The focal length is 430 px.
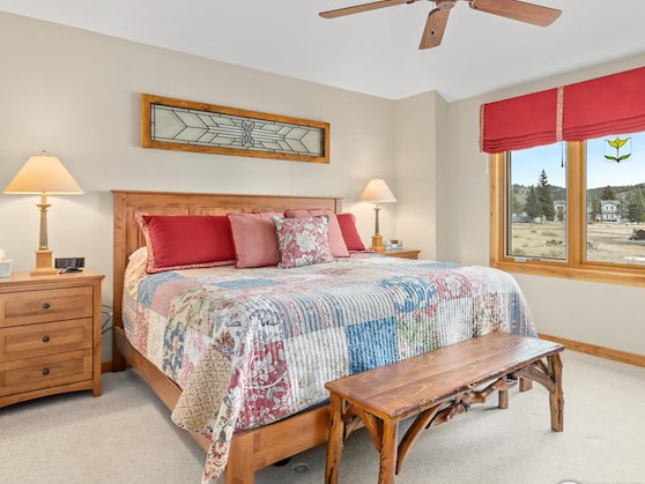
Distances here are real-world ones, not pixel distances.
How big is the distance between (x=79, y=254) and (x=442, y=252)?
338 cm

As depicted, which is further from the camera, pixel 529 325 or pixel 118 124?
pixel 118 124

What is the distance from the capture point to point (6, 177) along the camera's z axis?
2.80 metres

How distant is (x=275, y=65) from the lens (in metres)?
3.78

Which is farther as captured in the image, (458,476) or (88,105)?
(88,105)

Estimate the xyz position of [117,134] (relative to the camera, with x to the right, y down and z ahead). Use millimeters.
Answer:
(-1509, -789, 3189)

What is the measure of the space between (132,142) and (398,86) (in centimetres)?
264

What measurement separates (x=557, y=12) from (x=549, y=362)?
1707 millimetres

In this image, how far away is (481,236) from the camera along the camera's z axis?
436 cm

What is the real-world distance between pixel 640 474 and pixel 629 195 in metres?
2.37

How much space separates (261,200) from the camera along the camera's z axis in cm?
380

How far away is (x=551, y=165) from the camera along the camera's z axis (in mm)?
3925

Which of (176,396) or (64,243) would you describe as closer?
(176,396)

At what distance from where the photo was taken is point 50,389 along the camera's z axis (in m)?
2.51

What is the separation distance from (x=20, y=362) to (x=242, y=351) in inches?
67.0

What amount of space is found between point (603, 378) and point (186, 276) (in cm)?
285

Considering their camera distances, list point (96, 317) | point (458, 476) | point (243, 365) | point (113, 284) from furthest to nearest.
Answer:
point (113, 284) → point (96, 317) → point (458, 476) → point (243, 365)

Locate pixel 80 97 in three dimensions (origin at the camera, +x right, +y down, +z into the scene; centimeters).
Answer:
(-169, -101, 304)

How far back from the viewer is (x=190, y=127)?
348 cm

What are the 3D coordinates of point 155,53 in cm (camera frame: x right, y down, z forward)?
(-127, -144, 332)

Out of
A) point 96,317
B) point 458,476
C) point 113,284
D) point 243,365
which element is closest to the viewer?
point 243,365

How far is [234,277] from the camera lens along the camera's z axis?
244cm

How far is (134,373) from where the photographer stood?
3072 mm
